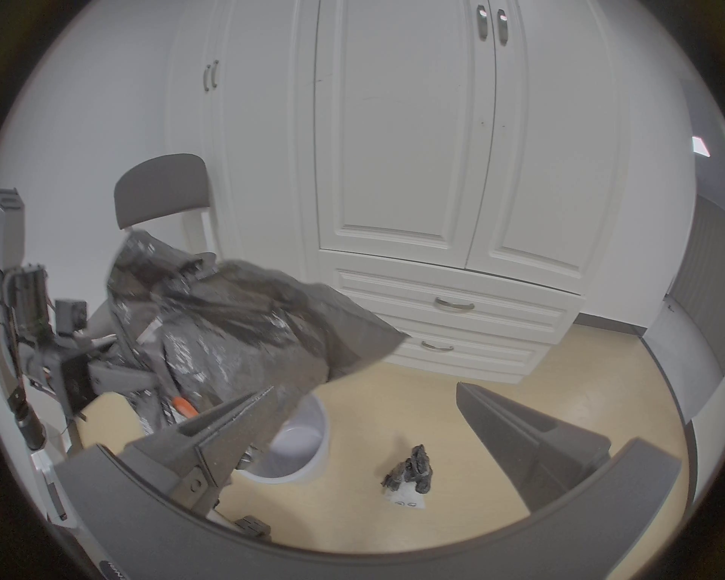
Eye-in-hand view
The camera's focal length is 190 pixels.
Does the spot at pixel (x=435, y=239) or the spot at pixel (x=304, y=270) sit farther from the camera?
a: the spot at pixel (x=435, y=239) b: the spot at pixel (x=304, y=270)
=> b
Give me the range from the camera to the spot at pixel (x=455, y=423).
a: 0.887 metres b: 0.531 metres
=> b
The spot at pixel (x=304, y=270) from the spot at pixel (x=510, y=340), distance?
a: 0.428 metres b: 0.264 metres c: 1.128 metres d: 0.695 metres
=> d
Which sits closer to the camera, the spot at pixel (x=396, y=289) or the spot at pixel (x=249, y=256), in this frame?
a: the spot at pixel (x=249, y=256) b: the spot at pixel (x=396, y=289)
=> b
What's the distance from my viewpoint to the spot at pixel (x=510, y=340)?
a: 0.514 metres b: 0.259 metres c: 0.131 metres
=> a
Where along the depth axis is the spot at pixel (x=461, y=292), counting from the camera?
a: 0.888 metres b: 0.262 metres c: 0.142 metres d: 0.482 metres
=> d
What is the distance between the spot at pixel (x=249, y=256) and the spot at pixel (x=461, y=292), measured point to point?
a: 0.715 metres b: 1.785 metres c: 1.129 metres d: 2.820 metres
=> a
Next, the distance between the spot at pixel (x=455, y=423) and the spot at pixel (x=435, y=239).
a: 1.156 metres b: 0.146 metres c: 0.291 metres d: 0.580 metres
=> d
